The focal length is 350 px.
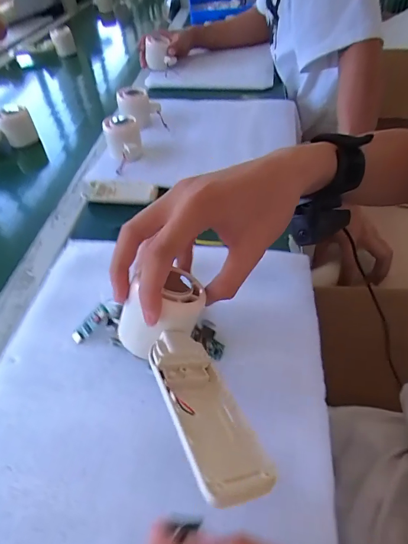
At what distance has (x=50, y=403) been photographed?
0.28m

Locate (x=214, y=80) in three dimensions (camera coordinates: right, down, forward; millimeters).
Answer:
(25, -443, 818)

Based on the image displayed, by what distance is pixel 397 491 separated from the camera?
0.33 m

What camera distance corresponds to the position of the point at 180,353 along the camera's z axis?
0.23 m

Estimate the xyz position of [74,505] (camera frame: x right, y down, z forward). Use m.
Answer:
(-0.084, 0.152, 0.231)

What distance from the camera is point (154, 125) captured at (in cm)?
65.2

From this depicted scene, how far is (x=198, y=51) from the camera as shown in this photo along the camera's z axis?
33.17 inches

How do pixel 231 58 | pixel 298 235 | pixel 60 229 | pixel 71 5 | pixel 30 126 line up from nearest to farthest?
1. pixel 298 235
2. pixel 60 229
3. pixel 30 126
4. pixel 231 58
5. pixel 71 5

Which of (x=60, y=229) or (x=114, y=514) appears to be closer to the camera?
(x=114, y=514)

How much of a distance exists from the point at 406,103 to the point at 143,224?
126.3 centimetres

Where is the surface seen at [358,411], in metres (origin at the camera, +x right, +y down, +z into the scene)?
(0.201, 0.181, 0.460)

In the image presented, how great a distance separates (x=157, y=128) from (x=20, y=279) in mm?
388

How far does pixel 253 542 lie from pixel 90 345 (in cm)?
19.9

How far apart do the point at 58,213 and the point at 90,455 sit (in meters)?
0.34

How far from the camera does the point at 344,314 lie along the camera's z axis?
500 mm

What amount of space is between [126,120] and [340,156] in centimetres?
39.1

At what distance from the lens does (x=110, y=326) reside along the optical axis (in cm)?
31.8

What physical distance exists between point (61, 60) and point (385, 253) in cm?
100.7

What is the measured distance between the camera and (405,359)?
474 mm

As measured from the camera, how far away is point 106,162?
59.1cm

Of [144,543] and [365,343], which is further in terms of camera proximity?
[365,343]

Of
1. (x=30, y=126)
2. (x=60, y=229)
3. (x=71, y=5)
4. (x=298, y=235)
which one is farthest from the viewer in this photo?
(x=71, y=5)
